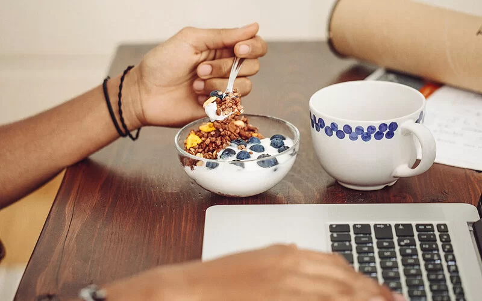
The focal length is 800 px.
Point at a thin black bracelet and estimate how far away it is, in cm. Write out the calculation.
Position in the image: (120, 106)
Opposite edges: (124, 70), (131, 138)
Size in pixels = √((131 - 124)² + (138 - 70)²) = 68 px
Physical size ≈ 7.9 cm
Depth = focal length × physical size / size in pixels = 800 × 7.9 / 68 = 92.9 cm
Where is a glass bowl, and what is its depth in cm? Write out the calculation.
Position in the image: (241, 170)
Opposite edges: (184, 171), (297, 150)
Size in pixels = √((297 - 184)² + (171 - 150)²) = 115 px
Physical size ≈ 11.0 cm
Depth = focal length × physical size / size in pixels = 800 × 11.0 / 115 = 76.5 cm
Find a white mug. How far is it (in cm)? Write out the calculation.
Position in the image: (370, 132)
Opposite edges: (309, 117), (435, 150)
Size in pixels = √((435 - 309)² + (150 - 117)²) = 130 px
Physical size ≈ 12.4 cm
Depth = focal length × physical size / size in pixels = 800 × 12.4 / 130 = 76.3 cm
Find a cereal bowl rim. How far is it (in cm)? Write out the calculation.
Position in the image: (229, 162)
Opposite edges: (175, 144), (299, 133)
Size in pixels = √((299 - 175)² + (144 - 133)²) = 124 px
Physical size ≈ 12.4 cm
Depth = focal length × physical size / size in pixels = 800 × 12.4 / 124 = 80.0 cm
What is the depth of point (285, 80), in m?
1.092
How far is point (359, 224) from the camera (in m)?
0.716
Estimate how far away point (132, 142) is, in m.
0.930
